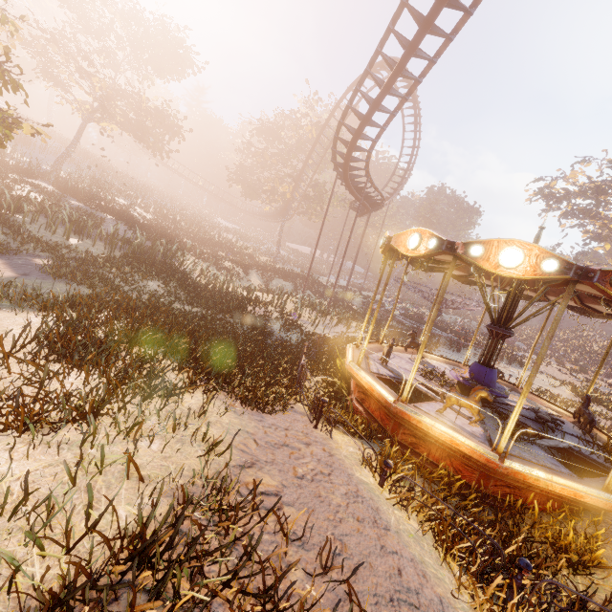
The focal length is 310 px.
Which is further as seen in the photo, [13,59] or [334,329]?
[13,59]

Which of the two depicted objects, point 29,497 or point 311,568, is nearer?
point 29,497

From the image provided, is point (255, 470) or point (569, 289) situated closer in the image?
point (255, 470)

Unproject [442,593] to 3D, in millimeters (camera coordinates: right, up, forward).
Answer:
(1567, -3305, 3520)

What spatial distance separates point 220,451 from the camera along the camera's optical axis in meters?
4.22

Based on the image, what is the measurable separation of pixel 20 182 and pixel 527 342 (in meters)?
57.9

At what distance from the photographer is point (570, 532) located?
521cm

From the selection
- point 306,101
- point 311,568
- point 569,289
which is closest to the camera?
point 311,568

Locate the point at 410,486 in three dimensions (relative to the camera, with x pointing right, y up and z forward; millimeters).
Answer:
(2016, -3470, 5891)

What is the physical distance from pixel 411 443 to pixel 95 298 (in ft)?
26.2

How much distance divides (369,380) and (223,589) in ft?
18.4

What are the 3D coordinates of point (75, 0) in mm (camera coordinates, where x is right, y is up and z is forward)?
(-16933, 22402, 22438)

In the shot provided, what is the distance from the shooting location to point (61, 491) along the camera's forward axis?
9.19ft

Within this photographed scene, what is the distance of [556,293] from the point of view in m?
9.33

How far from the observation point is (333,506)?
13.2ft

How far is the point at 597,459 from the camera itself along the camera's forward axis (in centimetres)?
706

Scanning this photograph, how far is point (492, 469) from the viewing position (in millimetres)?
5594

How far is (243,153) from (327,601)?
45.7 metres

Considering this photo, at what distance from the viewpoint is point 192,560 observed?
266 centimetres

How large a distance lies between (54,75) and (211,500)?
33.7 metres

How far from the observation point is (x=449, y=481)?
5.98 meters

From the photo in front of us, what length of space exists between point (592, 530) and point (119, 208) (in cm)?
3291

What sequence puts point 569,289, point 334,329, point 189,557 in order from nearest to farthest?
point 189,557, point 569,289, point 334,329
